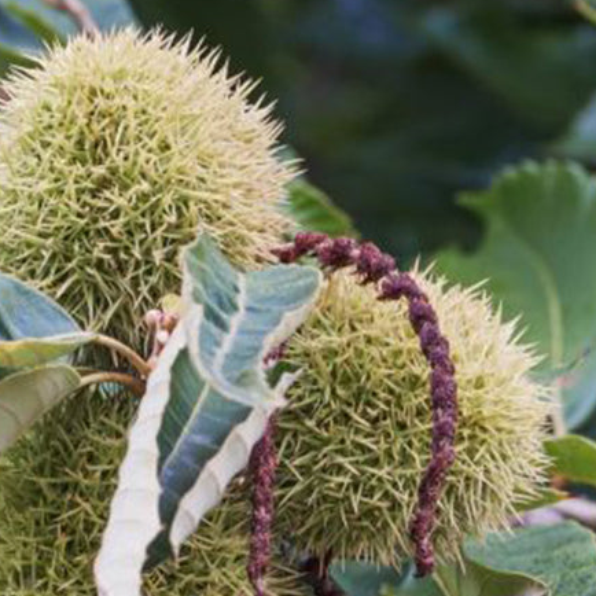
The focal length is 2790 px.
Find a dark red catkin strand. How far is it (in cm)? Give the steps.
Position in the image: (430, 349)
Endpoints: (350, 236), (430, 571)
Apparent size = √((430 − 350)² + (571 − 236)²) = 344 px
True size ≈ 5.6 cm
Distance = focal length × true size ÷ apparent size = 2790 × 5.6 ÷ 344 = 45.4 cm
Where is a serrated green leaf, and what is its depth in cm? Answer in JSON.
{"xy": [194, 426], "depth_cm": 42.8}
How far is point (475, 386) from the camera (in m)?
0.473
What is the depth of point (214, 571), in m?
0.452
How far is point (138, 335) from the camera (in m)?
0.463
